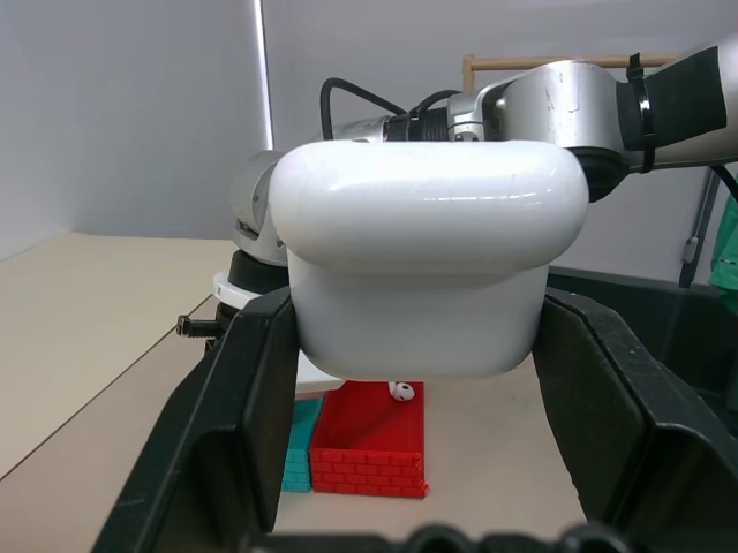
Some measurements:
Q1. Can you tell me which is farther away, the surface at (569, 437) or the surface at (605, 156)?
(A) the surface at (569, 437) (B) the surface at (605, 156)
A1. (B) the surface at (605, 156)

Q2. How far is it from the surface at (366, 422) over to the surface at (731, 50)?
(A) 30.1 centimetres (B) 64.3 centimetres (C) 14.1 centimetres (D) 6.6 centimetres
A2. (A) 30.1 centimetres

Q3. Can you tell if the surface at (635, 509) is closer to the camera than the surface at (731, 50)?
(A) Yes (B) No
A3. (A) Yes

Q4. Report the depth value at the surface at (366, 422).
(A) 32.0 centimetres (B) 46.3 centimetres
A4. (A) 32.0 centimetres

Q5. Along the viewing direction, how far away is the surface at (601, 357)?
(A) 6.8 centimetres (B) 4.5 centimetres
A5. (A) 6.8 centimetres

